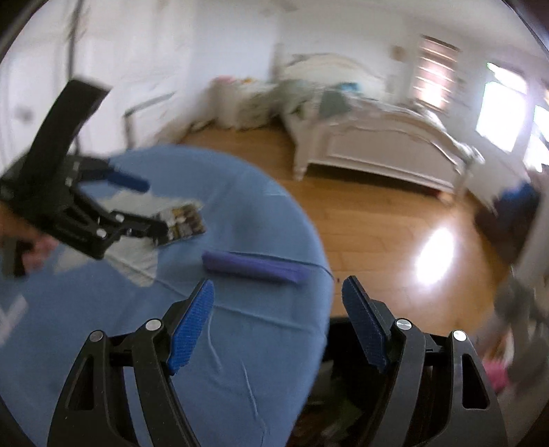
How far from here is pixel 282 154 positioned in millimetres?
1921

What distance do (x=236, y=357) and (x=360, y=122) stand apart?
1.535 metres

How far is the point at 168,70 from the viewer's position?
1287 mm

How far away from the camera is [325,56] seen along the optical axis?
2495mm

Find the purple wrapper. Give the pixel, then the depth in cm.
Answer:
[254,266], 18.6 cm

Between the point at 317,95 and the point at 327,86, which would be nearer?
the point at 317,95

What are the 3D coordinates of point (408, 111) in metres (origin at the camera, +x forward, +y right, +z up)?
(1.224, 1.008, 0.854)

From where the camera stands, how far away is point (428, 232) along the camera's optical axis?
1299 mm

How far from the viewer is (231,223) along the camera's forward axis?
0.237 metres

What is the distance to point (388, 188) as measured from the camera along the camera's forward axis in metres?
1.705

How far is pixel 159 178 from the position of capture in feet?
0.992

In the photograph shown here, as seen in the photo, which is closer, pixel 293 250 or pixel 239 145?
pixel 293 250

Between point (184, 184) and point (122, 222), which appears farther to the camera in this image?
point (184, 184)

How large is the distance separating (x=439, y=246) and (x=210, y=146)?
83.99 inches

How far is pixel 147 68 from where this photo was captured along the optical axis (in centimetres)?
97.4

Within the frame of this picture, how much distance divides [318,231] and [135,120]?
1254 mm

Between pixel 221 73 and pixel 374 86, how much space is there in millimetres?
2427

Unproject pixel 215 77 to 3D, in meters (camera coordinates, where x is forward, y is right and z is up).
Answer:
(2.173, -0.745, 1.847)
